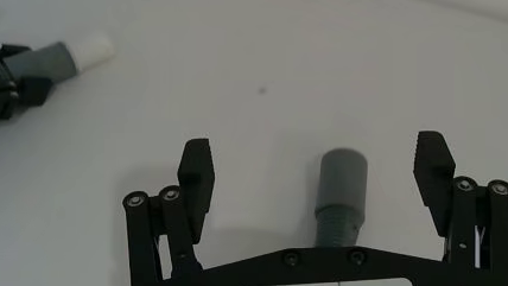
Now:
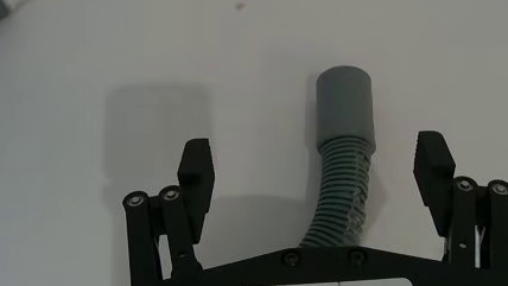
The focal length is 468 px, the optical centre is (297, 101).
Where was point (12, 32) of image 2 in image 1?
[76, 90]
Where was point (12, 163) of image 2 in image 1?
[57, 196]
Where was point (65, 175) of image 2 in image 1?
[99, 212]
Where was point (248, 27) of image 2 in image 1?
[269, 110]
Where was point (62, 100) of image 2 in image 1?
[106, 150]
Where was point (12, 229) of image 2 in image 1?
[48, 252]
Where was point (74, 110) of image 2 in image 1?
[114, 160]
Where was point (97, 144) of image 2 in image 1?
[129, 190]
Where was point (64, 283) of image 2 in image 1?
out of view
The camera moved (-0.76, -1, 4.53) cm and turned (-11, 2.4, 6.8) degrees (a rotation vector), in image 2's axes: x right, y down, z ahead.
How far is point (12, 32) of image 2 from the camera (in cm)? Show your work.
In image 1: (76, 90)
Lens distortion: small
Without the rotation = (76, 90) rotated by (11, -2.4, -6.8) degrees = (42, 26)
Disparity in x = 42 - 12 = 30 px
Pixels from centre = 42 - 297 = -255 px
Depth = (focal length * move right - pixels from centre * move ahead) / disparity = (468 * (-0.76) - (-255) * 4.53) / 30 = (-355.68 - (-1155.15)) / 30 = 799.47 / 30 = 26.6 cm
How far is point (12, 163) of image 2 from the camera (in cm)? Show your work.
In image 1: (57, 196)
Lens distortion: small
Without the rotation = (57, 196) rotated by (11, -2.4, -6.8) degrees = (46, 135)
Disparity in x = 46 - 12 = 34 px
Pixels from centre = 46 - 297 = -251 px
Depth = (focal length * move right - pixels from centre * move ahead) / disparity = (468 * (-0.76) - (-251) * 4.53) / 34 = (-355.68 - (-1137.03)) / 34 = 781.35 / 34 = 23.0 cm
